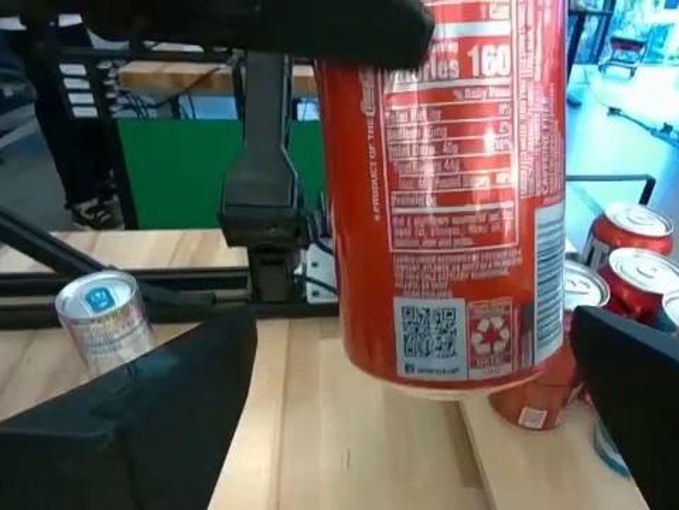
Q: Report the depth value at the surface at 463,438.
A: Roughly 0.385 m.
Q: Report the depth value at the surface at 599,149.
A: Roughly 3.112 m.
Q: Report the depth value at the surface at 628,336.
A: Roughly 0.082 m.
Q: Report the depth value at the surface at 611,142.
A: Roughly 3.210 m.
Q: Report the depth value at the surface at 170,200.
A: Roughly 1.521 m.
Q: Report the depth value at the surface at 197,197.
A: Roughly 1.506 m.
